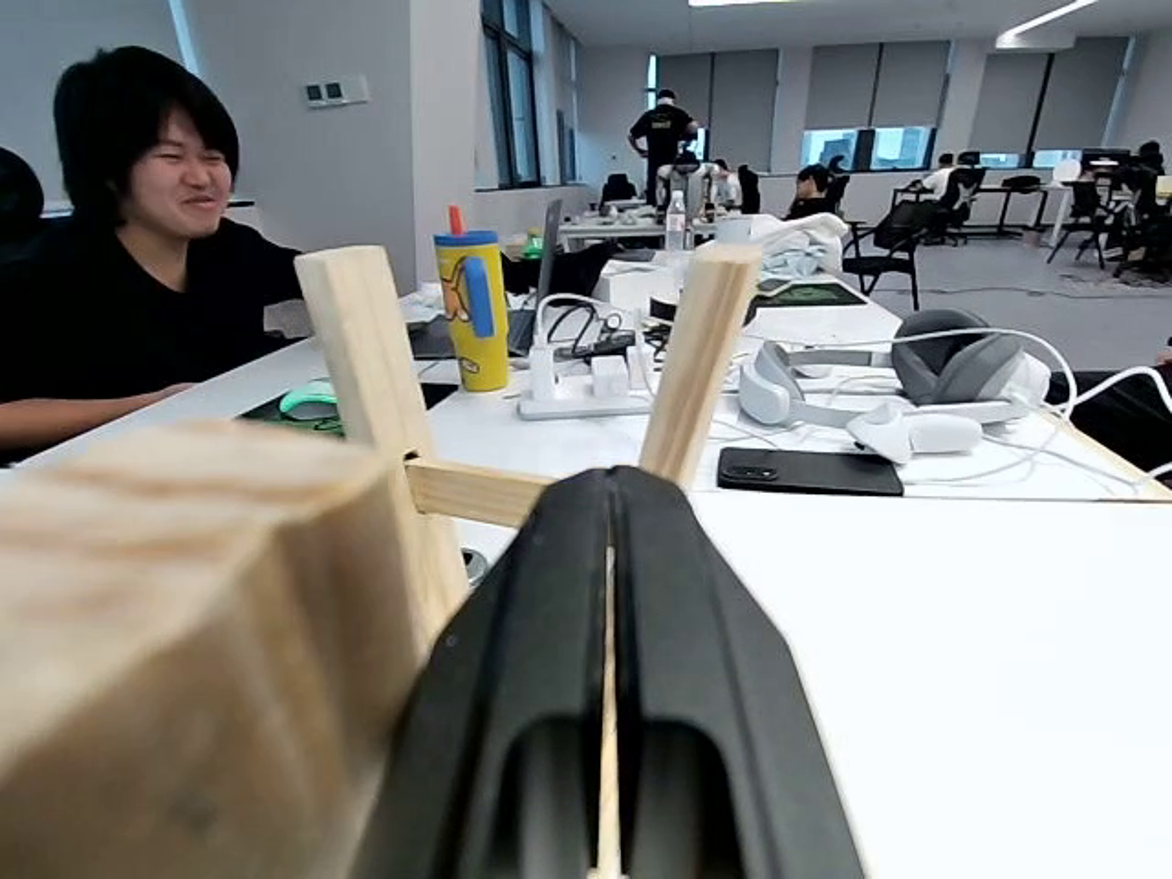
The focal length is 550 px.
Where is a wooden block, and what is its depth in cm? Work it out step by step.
Position in the image: (682, 429)
Edges: (667, 351), (723, 369)
Size in the image = √((723 − 667)² + (369 − 351)²) = 59 px
Actual size ≈ 1.8 cm
Distance = focal length × actual size / size in the image = 550 × 1.8 / 59 = 16.8 cm
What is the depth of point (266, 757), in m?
0.07
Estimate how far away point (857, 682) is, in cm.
30.5
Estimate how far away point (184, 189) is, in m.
0.85
